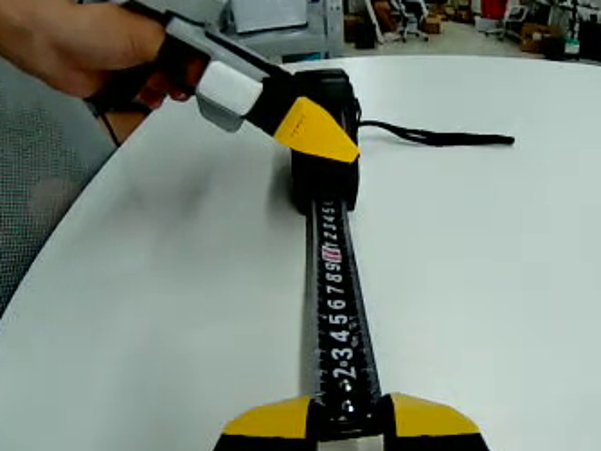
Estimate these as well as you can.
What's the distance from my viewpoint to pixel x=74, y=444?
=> 13.7 cm.
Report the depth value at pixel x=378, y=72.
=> 52.8 cm.
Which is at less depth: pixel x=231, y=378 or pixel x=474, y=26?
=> Pixel x=231, y=378.
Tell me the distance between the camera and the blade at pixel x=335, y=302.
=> 15.7 cm.
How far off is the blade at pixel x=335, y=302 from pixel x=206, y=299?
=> 8.6 cm.
